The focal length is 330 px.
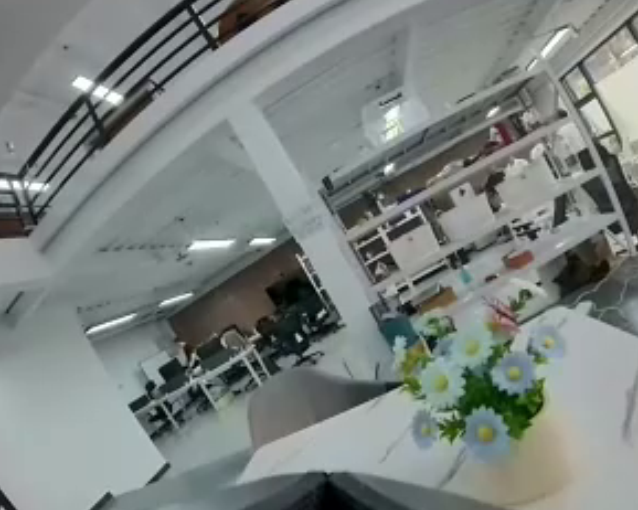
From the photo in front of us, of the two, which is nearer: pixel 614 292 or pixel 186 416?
pixel 614 292

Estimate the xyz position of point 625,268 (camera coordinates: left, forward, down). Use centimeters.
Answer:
(-217.7, 187.6, 1.0)

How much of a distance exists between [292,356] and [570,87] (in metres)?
6.333

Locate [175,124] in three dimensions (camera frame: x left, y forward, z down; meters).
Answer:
(1.074, 2.408, -1.006)

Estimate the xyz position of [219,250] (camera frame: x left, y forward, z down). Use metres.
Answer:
(1.450, 4.818, -0.086)

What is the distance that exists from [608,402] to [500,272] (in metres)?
2.263

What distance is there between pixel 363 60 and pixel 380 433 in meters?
3.215

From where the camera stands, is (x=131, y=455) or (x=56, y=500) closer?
(x=56, y=500)

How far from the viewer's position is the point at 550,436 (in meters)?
0.221

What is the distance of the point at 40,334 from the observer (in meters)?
3.288

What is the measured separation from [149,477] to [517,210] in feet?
16.061

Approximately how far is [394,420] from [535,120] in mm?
2577

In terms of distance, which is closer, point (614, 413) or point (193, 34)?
point (614, 413)

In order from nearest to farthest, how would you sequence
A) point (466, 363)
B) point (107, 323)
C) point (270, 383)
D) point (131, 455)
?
point (466, 363)
point (270, 383)
point (131, 455)
point (107, 323)

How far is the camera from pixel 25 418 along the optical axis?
262.3 cm

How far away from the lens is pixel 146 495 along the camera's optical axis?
2763mm

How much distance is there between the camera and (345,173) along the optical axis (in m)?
2.351

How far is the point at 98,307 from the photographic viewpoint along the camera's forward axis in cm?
433.0

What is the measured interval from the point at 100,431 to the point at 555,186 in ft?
16.947

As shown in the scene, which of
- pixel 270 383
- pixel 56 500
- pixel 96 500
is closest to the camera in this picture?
pixel 270 383

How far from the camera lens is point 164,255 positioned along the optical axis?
4.227 metres

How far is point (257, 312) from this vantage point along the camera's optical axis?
5175 mm

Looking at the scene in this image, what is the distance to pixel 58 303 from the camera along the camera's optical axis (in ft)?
12.187
